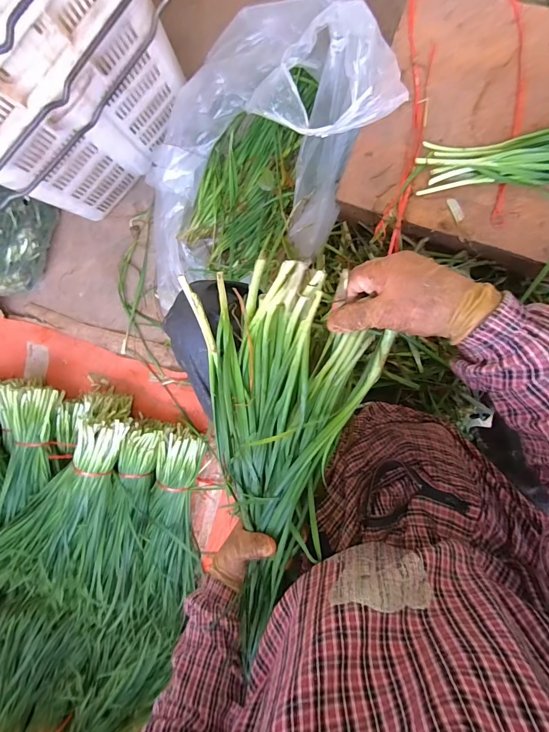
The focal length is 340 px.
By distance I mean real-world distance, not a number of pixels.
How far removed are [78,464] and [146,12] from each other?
85.9 centimetres

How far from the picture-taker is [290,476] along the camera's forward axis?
0.381m

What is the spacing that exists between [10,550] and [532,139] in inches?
51.54

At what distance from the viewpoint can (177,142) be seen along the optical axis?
29.15 inches

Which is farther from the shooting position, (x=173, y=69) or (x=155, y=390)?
(x=155, y=390)

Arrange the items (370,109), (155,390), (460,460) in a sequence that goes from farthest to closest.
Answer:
(155,390), (370,109), (460,460)

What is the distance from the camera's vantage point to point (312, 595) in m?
0.299

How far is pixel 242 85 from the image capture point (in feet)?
2.032

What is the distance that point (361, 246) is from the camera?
2.207ft

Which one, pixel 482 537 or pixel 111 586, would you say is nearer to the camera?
pixel 482 537

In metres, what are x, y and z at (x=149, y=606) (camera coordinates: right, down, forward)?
(-0.318, 0.613, 0.877)

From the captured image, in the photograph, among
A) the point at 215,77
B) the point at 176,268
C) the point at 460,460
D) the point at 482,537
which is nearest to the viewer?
the point at 482,537

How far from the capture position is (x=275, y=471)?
1.260 feet

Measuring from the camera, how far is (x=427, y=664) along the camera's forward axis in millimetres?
227

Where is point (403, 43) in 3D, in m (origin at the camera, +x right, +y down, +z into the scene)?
(0.194, -0.484, 0.515)

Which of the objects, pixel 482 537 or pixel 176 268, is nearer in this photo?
pixel 482 537

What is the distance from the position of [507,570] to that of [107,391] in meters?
0.898

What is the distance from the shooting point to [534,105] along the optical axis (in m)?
0.493

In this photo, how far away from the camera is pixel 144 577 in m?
0.855

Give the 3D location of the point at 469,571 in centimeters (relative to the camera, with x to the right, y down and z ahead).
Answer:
(17.3, 18.2, 30.4)

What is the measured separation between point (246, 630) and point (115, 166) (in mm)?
891

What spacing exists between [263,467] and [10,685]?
3.367 ft

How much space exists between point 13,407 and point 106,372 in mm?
218
